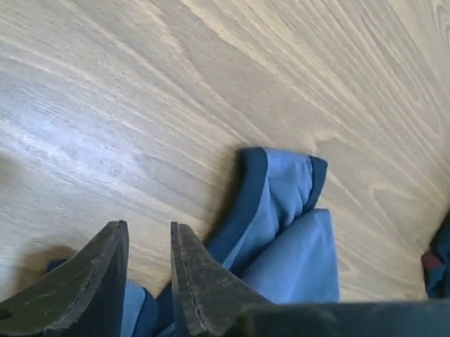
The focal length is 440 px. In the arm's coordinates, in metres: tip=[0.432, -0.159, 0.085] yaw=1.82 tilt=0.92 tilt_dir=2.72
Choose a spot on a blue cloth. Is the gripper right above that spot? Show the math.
Blue cloth: at (287, 247)
Where the gripper would land: (58, 195)
Offset right in the image ≈ 0.138 m
Offset up in the image ≈ -0.051 m
Image right, in the arm's axes = (cos(yaw), sin(yaw)) = (cos(1.82), sin(1.82)) = (-0.247, 0.969)
Image up, in the arm's axes = (-sin(yaw), cos(yaw)) = (-0.969, -0.247)
Move = offset right · image right + offset up · image up = 0.138 · (-0.247, 0.969) + (-0.051) · (-0.969, -0.247) = (0.015, 0.146) m
New position = tip + move = (0.432, -0.159) + (0.015, 0.146) = (0.447, -0.013) m
Distance to move = √(0.015² + 0.146²) = 0.147 m
Lined up (within 0.02 m)? 0.147 ≥ 0.02, so no
